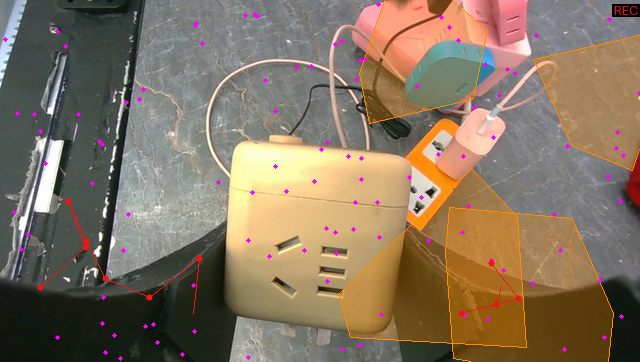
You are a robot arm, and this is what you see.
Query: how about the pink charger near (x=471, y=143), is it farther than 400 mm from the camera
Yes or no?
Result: No.
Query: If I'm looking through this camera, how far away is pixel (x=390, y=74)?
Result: 352 mm.
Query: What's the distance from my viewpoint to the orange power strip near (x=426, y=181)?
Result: 275 mm.
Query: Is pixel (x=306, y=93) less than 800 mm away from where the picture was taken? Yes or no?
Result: Yes.
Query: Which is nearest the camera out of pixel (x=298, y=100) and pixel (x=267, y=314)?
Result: Pixel (x=267, y=314).
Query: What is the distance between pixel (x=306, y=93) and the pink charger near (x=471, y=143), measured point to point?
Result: 172 mm.
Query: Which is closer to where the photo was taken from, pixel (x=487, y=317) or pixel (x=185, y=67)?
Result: Pixel (x=487, y=317).
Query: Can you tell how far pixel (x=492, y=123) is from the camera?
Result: 248 mm.
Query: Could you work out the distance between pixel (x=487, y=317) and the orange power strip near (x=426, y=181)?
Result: 229 mm.
